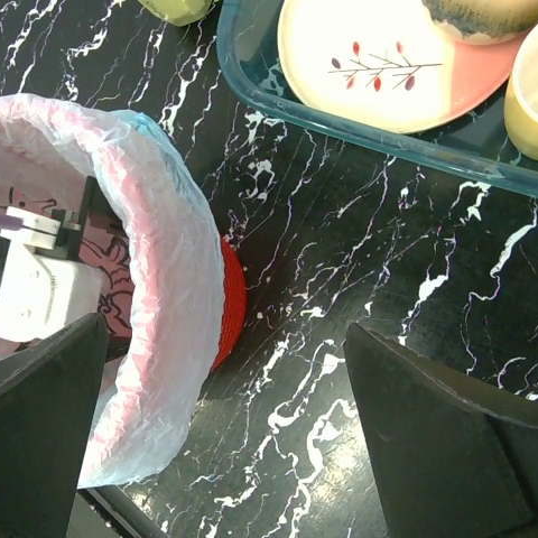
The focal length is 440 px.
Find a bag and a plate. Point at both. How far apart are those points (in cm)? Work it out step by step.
Bag: pixel (21, 150), depth ≈ 29.0 cm
Plate: pixel (370, 62), depth ≈ 38.0 cm
Difference in the image plane ≈ 28.1 cm
Depth difference = 38.0 − 29.0 = 9.0 cm
Total distance = √(difference in the image plane² + depth difference²) = √(28.1² + 9.0²) = 29.5 cm
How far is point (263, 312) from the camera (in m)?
0.430
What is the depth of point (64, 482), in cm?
11.4
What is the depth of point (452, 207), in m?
0.364
